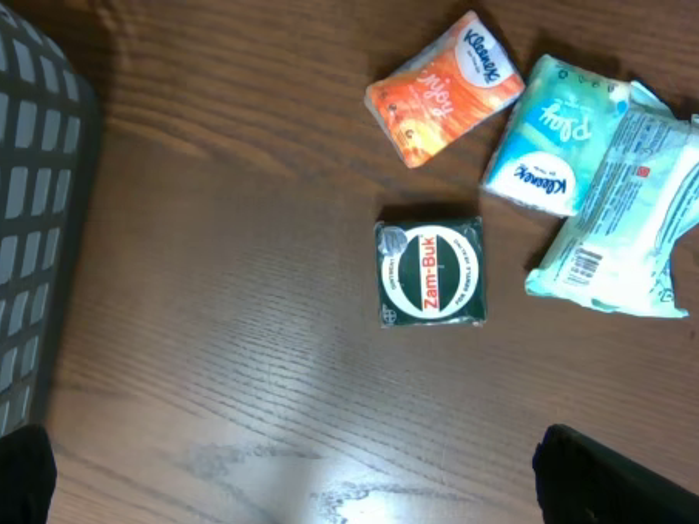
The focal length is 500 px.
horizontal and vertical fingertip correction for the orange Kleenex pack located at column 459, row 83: 91 mm to the right, then 48 mm up
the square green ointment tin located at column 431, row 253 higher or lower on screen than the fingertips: higher
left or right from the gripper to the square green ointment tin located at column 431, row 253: right
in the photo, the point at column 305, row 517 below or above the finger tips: below
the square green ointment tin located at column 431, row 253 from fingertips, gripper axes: 83 mm to the right, then 44 mm down, then 199 mm forward
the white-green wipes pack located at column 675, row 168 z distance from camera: 253 mm
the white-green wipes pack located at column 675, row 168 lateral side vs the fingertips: right
